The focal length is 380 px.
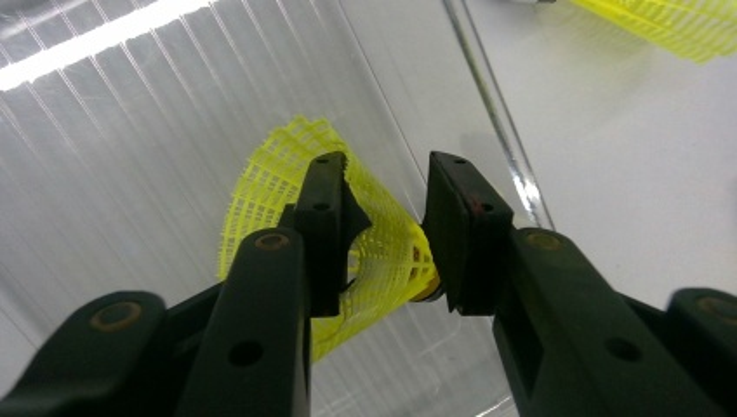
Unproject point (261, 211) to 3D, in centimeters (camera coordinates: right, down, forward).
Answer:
(-3.6, 0.1, 12.6)

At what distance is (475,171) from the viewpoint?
0.326 ft

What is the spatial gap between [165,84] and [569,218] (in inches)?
6.64

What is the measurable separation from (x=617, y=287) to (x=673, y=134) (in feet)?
0.243

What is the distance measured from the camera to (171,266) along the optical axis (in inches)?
5.45

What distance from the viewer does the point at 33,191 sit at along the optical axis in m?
0.126

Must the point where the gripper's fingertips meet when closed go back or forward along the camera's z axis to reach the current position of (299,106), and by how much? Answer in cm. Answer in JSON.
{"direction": "forward", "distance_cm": 2.9}

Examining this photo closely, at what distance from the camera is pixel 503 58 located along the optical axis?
0.482 feet

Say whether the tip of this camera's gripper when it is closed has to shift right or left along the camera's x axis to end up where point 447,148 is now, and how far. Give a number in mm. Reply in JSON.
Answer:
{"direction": "right", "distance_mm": 26}

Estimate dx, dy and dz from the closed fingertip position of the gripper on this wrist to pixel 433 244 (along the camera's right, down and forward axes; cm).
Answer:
(1.4, 1.5, 0.0)

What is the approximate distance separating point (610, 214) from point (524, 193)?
1.81 inches

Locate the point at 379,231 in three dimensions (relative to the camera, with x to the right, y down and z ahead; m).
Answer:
(0.003, 0.006, 0.105)

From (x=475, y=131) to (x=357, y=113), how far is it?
0.048 metres

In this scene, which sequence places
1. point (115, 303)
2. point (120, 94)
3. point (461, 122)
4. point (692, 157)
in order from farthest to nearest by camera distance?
1. point (692, 157)
2. point (461, 122)
3. point (120, 94)
4. point (115, 303)

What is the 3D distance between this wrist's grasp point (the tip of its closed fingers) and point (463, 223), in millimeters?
30

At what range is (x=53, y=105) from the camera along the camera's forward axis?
12.2cm

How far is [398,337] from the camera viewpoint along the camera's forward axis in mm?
161

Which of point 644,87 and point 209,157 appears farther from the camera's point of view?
point 644,87

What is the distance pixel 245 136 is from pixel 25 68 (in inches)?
2.73

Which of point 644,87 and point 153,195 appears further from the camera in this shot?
point 644,87

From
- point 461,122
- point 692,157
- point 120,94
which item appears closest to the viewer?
point 120,94

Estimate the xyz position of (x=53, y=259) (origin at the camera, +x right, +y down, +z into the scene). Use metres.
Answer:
(-0.110, 0.018, 0.131)

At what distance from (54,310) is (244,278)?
115mm

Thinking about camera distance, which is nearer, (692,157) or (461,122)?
(461,122)

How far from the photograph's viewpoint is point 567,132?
15.8cm

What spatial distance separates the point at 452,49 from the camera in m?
0.143

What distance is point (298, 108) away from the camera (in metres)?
0.136
